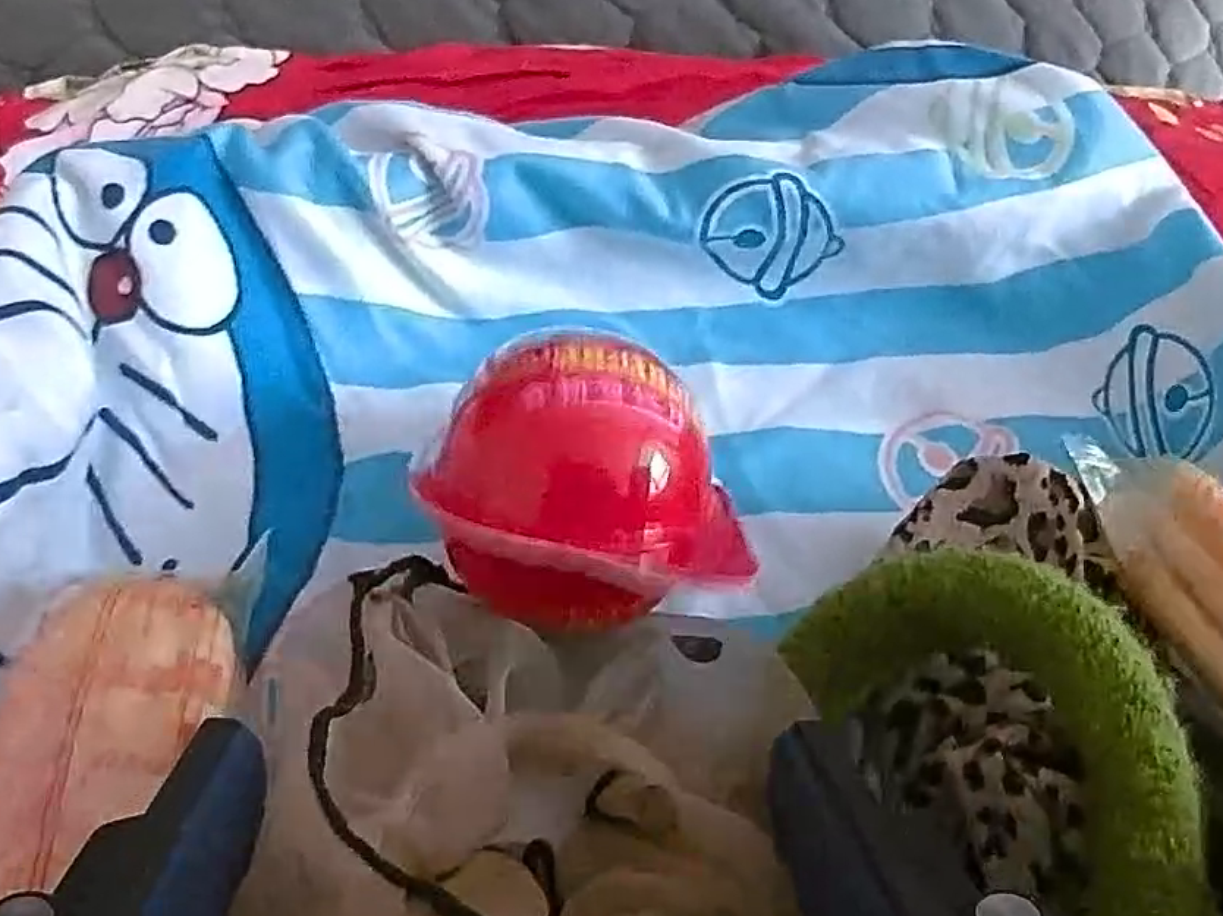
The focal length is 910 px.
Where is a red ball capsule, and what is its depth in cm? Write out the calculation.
Pixel: (574, 503)
Edges: (513, 344), (622, 625)
Size in pixels = √((622 − 513)² + (625 − 344)²) = 301 px
Real size ≈ 4.7 cm
Distance from the camera = focal length × real size / size in pixels = 910 × 4.7 / 301 = 14.2 cm
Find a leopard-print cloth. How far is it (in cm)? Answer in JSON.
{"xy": [994, 503], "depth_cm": 15.0}
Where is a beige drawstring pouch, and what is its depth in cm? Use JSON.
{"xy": [569, 812], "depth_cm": 10.9}
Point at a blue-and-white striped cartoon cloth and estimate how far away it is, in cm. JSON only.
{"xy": [538, 224], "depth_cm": 20.9}
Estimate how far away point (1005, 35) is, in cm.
41.2
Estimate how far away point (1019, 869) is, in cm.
10.1
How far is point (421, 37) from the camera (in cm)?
39.2
